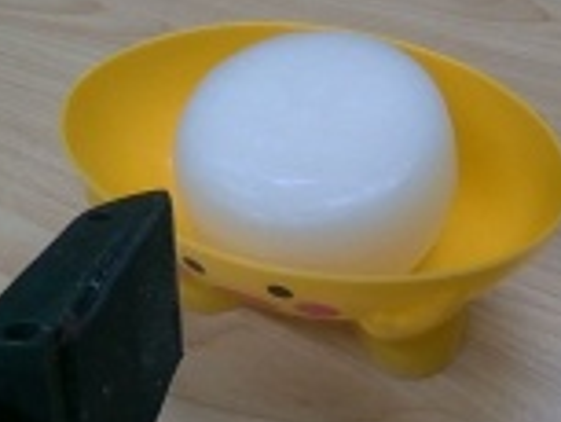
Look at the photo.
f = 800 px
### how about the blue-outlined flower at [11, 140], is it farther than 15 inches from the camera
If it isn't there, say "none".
none

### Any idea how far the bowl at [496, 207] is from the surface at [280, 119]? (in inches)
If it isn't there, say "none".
roughly 2.2 inches

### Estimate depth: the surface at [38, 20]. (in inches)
roughly 12.9 inches

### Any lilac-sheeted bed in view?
no

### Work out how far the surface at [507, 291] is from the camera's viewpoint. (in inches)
roughly 8.5 inches

